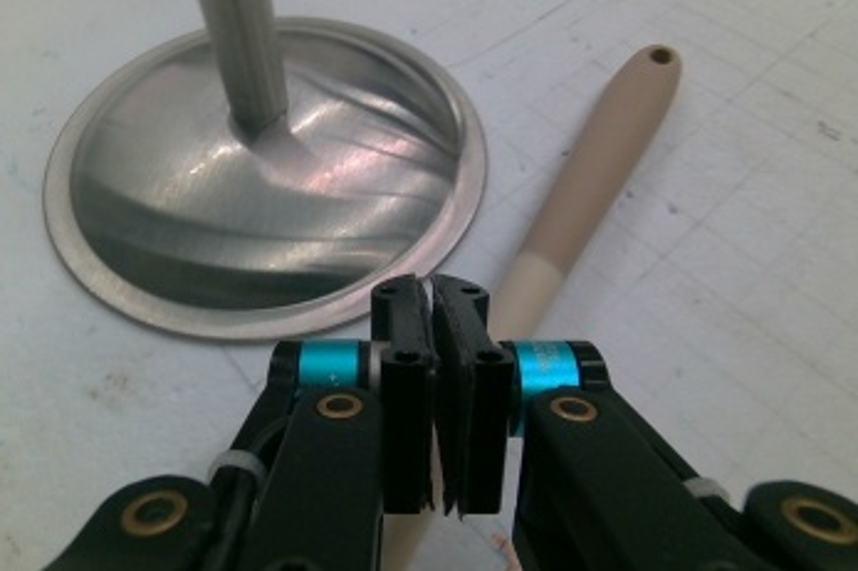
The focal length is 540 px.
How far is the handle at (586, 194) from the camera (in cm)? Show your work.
Real size ≈ 1.7 cm
Endpoints: (557, 179), (607, 206)
Size in the image = √((607 − 557)² + (206 − 179)²) = 57 px
Depth = focal length × real size / size in the image = 540 × 1.7 / 57 = 16.1 cm
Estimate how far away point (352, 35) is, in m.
0.213
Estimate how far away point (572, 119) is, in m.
0.193
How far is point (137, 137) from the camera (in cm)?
18.4
